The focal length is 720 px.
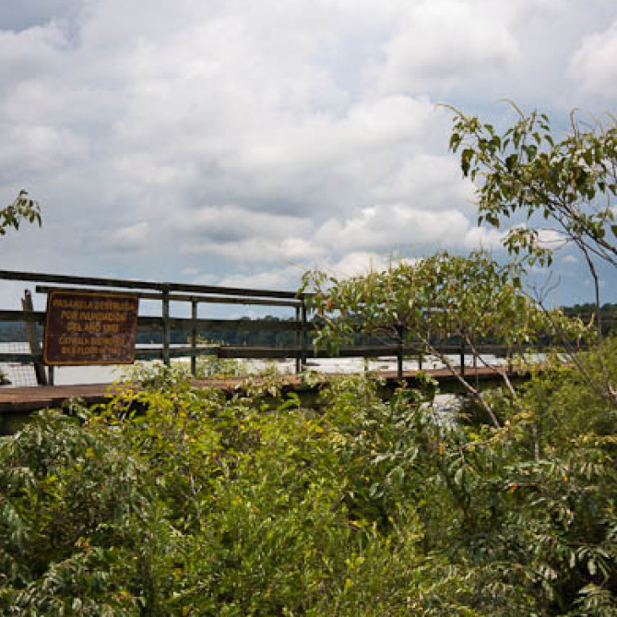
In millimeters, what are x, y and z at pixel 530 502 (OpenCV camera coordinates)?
(1150, 1004, 3728)

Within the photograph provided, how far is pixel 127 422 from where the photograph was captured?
439 cm

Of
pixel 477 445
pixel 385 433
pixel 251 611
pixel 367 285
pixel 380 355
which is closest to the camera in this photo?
pixel 251 611

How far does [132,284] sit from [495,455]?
6097 mm

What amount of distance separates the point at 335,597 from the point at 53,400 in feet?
16.3

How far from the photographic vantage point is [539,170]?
5.57 metres

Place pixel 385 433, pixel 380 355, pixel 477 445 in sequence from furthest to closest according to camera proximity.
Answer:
1. pixel 380 355
2. pixel 385 433
3. pixel 477 445

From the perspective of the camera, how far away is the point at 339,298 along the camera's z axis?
752cm

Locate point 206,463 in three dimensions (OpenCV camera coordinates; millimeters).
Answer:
(-585, 886, 4054)

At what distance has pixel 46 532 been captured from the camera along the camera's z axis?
3162 millimetres

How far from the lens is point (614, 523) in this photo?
3.59m

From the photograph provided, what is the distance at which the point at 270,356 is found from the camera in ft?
34.2

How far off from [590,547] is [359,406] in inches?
73.0

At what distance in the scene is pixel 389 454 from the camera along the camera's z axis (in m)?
3.75

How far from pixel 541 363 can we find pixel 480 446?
20.7ft

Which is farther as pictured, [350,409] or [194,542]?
[350,409]

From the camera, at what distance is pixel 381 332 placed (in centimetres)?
858

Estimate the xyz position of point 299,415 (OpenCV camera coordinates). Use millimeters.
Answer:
(-61, 703, 4680)

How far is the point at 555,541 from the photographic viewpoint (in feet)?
11.3

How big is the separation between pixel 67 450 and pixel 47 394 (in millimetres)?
5373

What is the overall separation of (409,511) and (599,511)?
99 centimetres

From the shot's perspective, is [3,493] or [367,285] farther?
[367,285]

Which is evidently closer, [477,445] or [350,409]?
[477,445]
